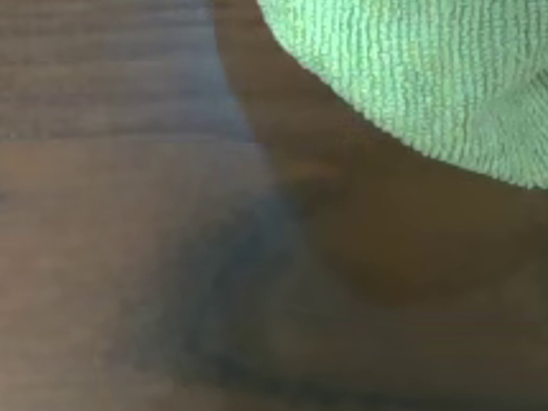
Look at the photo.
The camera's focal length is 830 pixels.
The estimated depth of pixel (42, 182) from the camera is 7 in.
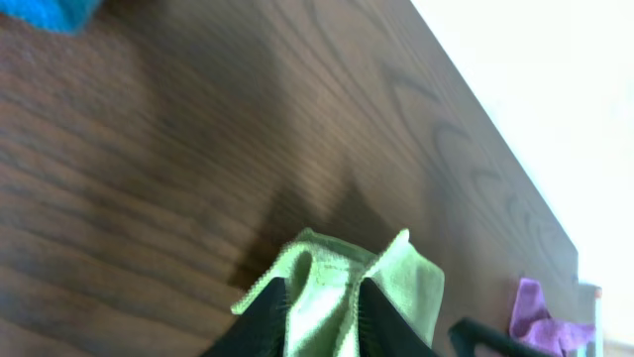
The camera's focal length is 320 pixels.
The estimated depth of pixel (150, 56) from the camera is 6 in.
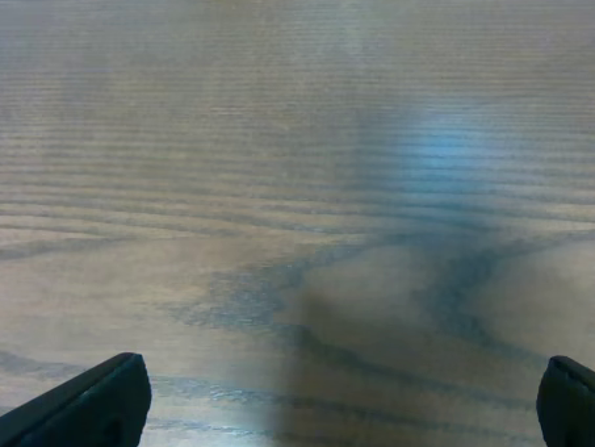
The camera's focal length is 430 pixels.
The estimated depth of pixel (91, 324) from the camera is 8 in.
